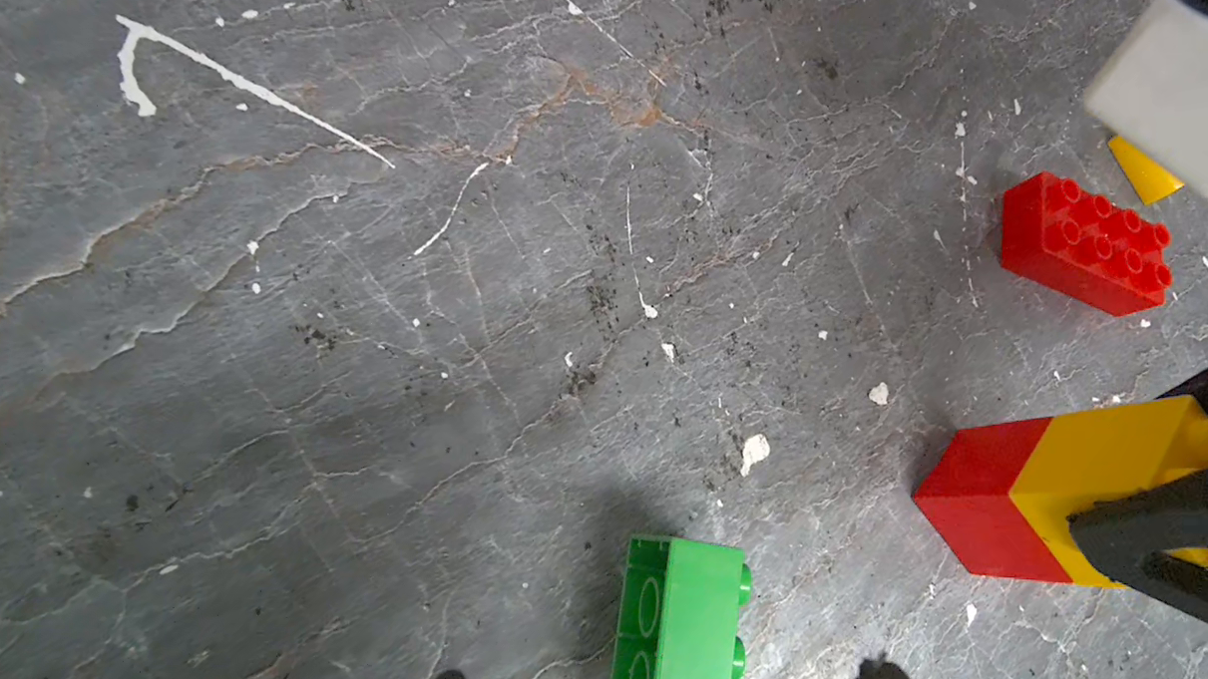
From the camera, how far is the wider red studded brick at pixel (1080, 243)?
24.9cm
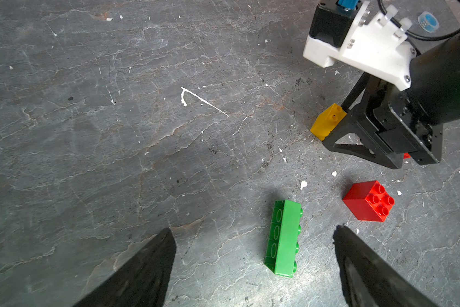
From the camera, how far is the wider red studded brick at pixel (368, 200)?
21.1cm
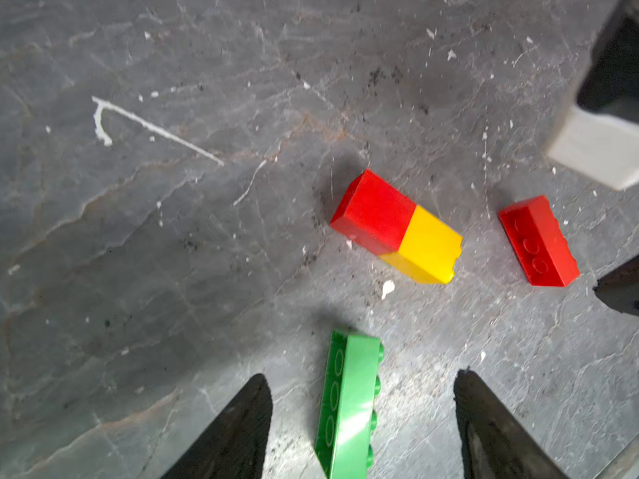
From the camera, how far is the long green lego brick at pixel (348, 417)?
15.1cm
